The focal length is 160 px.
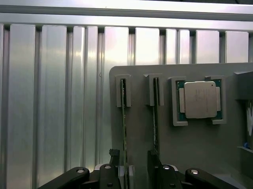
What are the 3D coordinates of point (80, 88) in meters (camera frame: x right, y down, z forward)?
(-0.058, -0.010, 0.197)

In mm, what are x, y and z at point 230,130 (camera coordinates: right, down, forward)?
(132, 44, 196)

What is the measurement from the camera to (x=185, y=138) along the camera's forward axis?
0.633 ft

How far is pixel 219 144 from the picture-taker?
19.5 centimetres

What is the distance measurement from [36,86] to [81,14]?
109 millimetres

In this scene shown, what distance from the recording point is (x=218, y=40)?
0.666 feet

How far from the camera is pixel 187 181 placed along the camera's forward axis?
0.091 metres

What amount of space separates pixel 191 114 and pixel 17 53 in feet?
0.743

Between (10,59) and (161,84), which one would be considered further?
(10,59)

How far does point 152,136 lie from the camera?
0.191m

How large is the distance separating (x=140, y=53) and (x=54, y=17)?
0.120 m

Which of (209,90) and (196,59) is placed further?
(196,59)

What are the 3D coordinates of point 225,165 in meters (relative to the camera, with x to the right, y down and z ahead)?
(0.126, 0.089, 0.196)

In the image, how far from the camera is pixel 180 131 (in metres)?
0.193

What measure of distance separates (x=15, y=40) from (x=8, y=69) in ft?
0.124

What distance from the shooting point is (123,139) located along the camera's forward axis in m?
0.174

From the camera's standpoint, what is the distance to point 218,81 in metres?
0.184

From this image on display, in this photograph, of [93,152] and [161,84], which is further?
[93,152]

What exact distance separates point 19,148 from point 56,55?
0.126m

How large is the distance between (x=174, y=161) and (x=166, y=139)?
30mm

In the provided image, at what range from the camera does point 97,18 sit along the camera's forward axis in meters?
0.199
